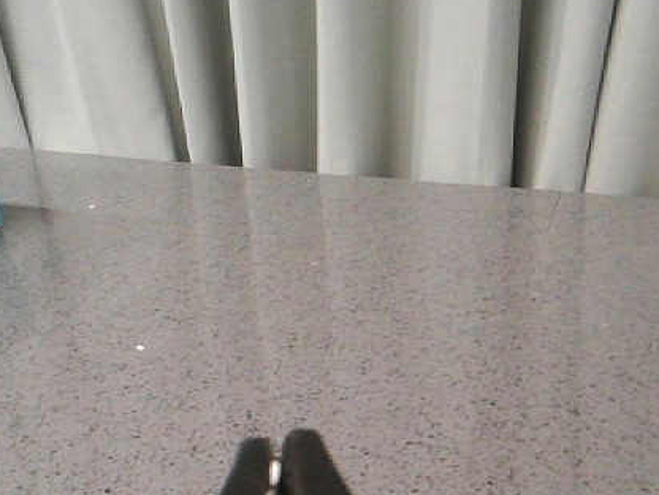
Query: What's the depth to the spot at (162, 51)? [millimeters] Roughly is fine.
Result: 813 mm.
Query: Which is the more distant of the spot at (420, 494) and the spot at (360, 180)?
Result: The spot at (360, 180).
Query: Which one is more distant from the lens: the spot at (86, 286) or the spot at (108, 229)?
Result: The spot at (108, 229).
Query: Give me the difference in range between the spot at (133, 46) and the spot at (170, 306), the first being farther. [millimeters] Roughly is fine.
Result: 265 mm.
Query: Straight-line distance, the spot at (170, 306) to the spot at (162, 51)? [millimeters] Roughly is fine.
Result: 377 mm.
